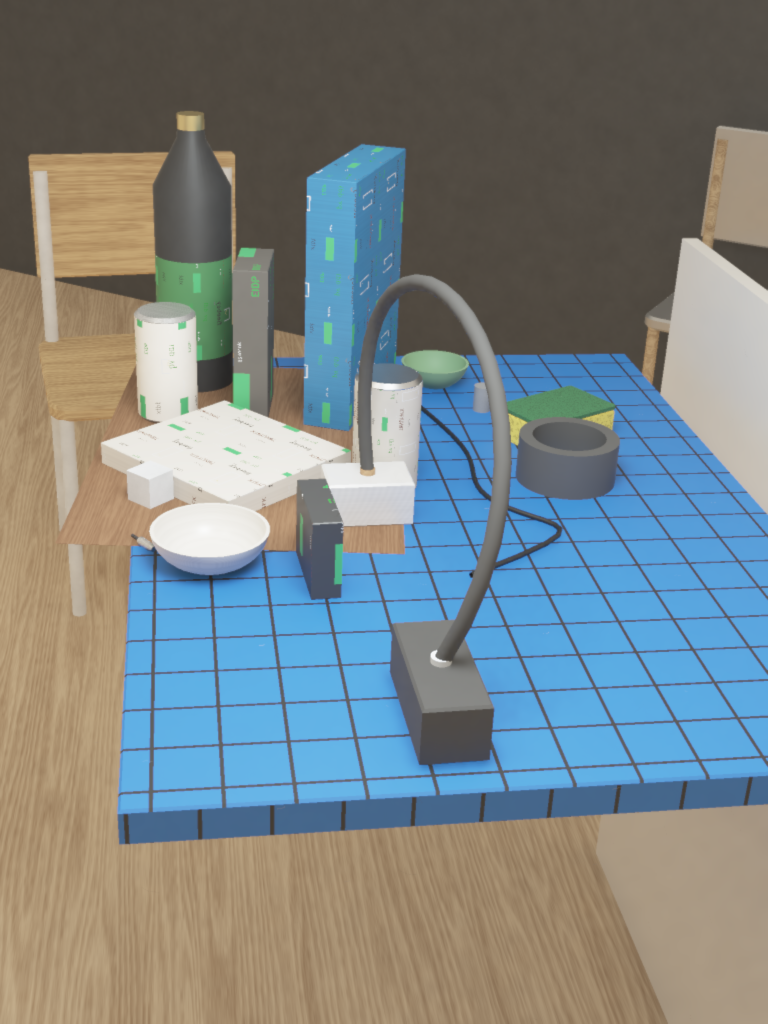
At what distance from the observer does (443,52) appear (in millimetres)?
3780

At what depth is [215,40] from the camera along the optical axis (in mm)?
4124

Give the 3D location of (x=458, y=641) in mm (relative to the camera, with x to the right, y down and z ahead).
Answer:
(54, 93, 963)

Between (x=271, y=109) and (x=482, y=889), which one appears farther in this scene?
(x=271, y=109)

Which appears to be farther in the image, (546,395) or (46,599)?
(46,599)

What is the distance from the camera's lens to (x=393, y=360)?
1.631 metres

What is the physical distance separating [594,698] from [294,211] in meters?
3.395

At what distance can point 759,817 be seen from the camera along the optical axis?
1526mm

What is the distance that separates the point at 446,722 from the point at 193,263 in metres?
0.758

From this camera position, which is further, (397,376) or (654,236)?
(654,236)

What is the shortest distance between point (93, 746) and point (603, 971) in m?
0.963

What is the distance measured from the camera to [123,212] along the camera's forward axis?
2.802 meters

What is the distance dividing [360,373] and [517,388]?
42.6 cm

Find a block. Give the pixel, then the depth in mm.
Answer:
[150,484], 1282 mm

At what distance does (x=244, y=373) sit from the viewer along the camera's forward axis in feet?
4.823

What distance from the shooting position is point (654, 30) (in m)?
3.478

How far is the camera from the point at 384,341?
1574mm

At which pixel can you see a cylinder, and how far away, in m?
(480, 398), 1.544 m

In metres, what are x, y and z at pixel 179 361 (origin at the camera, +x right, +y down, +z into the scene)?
(-0.222, -0.163, 1.451)
